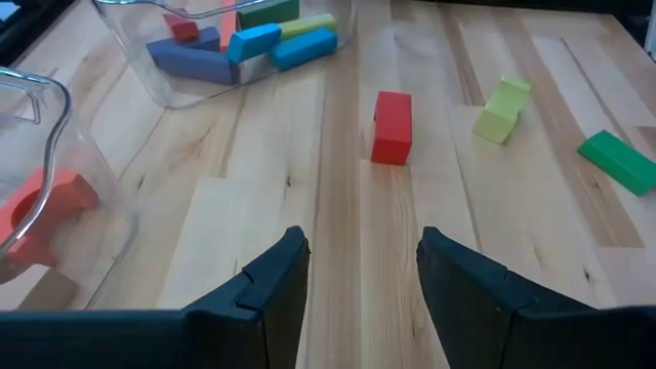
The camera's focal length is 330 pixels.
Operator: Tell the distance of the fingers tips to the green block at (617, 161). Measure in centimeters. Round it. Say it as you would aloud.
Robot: Thirty centimetres.
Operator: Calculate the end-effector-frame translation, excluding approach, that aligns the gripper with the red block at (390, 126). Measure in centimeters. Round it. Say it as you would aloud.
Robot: Four centimetres to the right and one centimetre up.
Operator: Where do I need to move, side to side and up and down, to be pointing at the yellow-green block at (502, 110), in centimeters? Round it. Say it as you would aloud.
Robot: Fifteen centimetres to the right and two centimetres up.
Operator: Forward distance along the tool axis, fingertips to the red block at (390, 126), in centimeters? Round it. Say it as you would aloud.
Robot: Eighteen centimetres.
